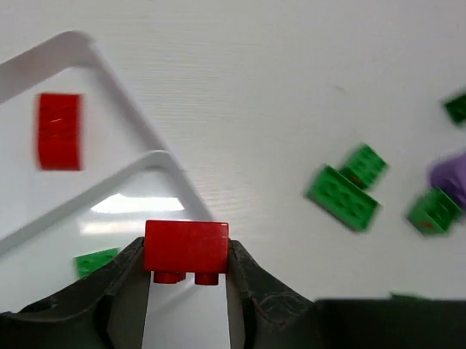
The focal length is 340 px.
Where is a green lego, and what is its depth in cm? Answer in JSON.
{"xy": [331, 192], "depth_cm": 30.4}
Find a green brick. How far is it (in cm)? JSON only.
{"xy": [364, 166], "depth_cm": 30.1}
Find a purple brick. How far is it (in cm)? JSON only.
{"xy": [457, 175], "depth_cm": 30.8}
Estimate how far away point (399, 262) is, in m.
0.316
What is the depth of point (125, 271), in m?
0.102
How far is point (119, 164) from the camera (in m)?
0.275
